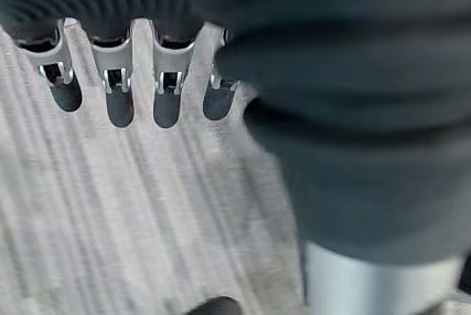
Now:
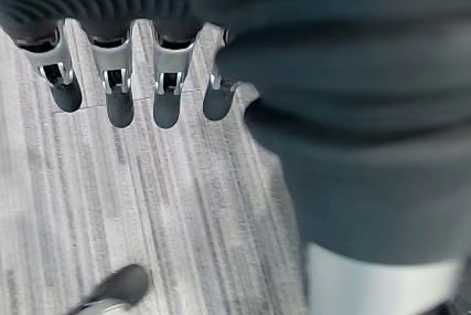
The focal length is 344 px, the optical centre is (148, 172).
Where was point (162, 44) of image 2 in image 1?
on the gripper
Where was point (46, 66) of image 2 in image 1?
on the gripper
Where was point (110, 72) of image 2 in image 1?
on the gripper
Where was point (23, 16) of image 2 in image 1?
on the gripper
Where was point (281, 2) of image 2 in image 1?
on the gripper
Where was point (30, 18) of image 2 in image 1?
on the gripper
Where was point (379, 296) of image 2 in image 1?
on the gripper
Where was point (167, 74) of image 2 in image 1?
on the gripper
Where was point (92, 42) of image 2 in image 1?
on the gripper
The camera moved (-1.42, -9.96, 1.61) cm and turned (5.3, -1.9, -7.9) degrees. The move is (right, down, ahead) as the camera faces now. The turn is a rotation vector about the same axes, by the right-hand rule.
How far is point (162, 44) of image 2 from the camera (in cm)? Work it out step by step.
Match in image 1: it moves with the camera, so can't triangulate
Estimated depth ≈ 14.9 cm
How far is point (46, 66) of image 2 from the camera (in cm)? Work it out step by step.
Match in image 1: it moves with the camera, so can't triangulate
Estimated depth ≈ 16.1 cm
